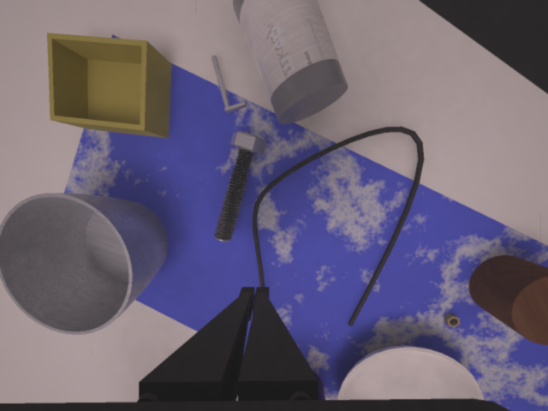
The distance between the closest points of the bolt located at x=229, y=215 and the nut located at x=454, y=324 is 20 cm.
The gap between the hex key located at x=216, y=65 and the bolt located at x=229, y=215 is 2 cm.
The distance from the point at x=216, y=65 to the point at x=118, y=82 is 9 cm.
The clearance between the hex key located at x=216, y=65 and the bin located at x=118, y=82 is 4 cm.
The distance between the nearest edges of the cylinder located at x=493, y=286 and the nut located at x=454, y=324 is 2 cm.
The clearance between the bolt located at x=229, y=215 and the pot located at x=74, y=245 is 5 cm.
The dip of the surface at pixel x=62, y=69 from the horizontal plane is 90°.
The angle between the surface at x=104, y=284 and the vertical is 14°.
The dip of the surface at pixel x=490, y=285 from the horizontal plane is 90°.
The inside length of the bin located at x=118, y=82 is 7 cm.
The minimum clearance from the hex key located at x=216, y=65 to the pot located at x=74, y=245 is 11 cm.
